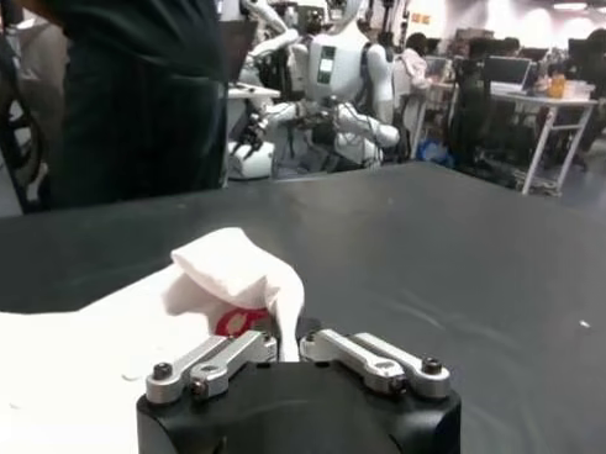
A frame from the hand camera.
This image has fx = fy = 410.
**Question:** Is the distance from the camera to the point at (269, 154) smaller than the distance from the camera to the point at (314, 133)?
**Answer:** no

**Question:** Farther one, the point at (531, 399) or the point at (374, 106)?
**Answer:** the point at (374, 106)

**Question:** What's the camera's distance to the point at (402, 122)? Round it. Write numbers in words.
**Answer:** three hundred eighty-one centimetres

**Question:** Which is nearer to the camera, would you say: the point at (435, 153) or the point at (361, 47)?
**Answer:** the point at (361, 47)

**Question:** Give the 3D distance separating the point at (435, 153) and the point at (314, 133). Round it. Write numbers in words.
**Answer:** two hundred four centimetres

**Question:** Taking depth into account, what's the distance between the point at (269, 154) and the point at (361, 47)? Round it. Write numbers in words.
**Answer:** one hundred twenty-eight centimetres

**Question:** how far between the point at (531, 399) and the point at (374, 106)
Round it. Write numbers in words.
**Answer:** one hundred seventy centimetres

